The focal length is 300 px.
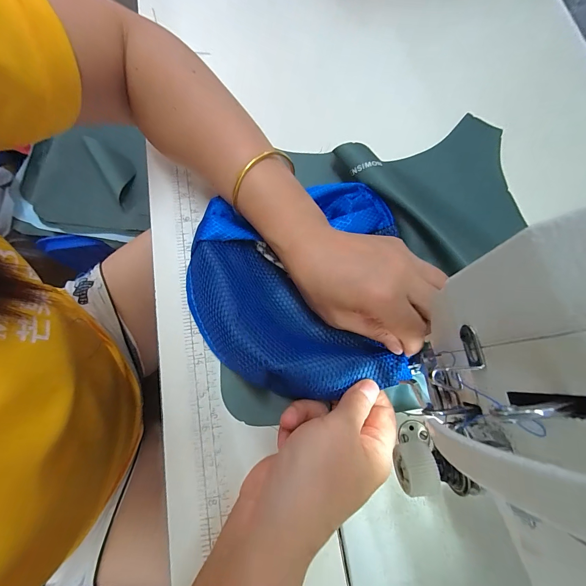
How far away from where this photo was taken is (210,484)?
0.228 m

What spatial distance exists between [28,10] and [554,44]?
1.716ft

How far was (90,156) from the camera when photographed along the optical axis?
0.571 meters

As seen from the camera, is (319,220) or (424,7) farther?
(424,7)

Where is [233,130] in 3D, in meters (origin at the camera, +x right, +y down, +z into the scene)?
(-0.044, -0.120, 0.223)

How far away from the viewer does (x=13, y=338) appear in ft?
0.613

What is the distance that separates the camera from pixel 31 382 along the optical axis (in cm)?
19.3

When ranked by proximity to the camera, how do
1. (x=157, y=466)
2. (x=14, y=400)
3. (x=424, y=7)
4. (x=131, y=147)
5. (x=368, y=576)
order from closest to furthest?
(x=14, y=400)
(x=368, y=576)
(x=424, y=7)
(x=157, y=466)
(x=131, y=147)

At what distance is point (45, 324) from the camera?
0.205 metres

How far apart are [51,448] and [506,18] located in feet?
2.078

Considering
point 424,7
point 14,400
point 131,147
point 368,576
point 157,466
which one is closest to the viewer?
point 14,400

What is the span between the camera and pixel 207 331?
24.2 centimetres

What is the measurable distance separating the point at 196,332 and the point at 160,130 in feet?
0.534

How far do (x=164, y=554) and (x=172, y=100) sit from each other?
50.6 centimetres

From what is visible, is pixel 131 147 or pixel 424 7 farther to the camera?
pixel 131 147

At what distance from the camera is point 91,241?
561 millimetres

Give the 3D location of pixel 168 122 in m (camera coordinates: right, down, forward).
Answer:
(-0.092, -0.127, 0.224)

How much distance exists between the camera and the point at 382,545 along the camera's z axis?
218 mm

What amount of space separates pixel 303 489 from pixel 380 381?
0.107 metres

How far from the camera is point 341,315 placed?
220 mm

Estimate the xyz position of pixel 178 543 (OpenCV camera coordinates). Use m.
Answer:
(-0.081, 0.178, 0.215)

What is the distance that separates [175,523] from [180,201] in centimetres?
26.8

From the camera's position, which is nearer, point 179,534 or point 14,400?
point 14,400
